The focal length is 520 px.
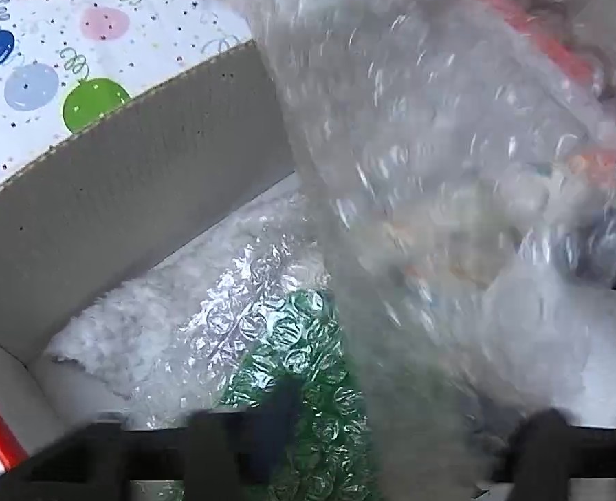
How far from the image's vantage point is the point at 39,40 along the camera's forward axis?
0.979 ft

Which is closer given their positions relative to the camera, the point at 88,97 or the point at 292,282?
the point at 292,282

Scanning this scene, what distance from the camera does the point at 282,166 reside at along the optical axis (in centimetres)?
25.8

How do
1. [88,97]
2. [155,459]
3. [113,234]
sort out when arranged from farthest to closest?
[88,97] > [113,234] > [155,459]

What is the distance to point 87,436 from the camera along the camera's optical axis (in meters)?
0.087

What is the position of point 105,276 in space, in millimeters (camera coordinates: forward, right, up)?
(205, -86, -11)

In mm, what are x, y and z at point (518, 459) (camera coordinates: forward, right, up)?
(74, 33, -34)

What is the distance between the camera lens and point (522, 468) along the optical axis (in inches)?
2.73

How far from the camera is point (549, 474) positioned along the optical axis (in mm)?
66

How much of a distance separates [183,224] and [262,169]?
0.152 feet

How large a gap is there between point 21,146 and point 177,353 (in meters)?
0.163

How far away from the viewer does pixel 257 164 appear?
23.9cm

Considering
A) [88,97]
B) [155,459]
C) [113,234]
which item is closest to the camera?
[155,459]

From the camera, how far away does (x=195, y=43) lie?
314mm

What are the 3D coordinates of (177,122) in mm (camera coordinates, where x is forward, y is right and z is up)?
(176, -47, 45)

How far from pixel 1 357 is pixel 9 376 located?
0.041 ft

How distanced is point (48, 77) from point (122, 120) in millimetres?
182

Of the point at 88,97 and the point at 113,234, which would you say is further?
the point at 88,97

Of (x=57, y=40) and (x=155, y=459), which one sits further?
(x=57, y=40)

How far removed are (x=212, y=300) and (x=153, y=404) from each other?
0.050m

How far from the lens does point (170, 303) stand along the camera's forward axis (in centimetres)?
21.1

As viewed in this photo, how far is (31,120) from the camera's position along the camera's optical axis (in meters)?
0.269

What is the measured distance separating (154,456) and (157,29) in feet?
1.008
